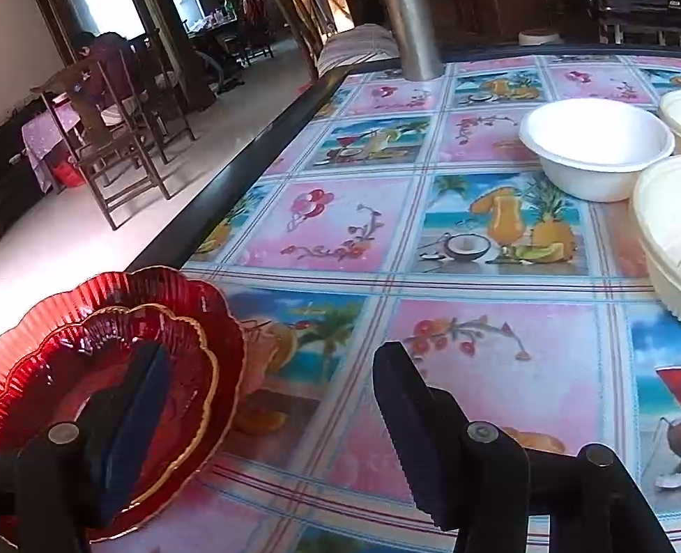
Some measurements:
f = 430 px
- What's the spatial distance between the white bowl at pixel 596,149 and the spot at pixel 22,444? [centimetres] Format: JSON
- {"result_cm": 47.6}
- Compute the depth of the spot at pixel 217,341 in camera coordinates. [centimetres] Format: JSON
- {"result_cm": 22.5}
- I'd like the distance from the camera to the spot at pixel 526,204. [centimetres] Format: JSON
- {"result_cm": 30.7}
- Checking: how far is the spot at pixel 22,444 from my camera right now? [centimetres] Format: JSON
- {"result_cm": 19.5}
